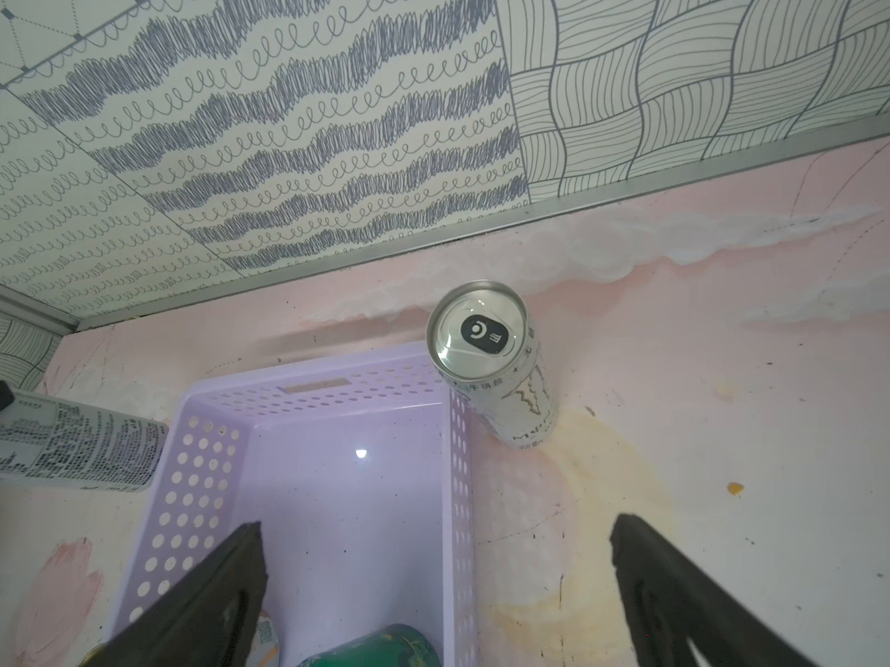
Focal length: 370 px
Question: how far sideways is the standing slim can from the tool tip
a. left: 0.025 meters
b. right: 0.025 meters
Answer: b

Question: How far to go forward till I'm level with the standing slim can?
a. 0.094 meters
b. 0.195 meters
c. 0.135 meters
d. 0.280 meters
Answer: a

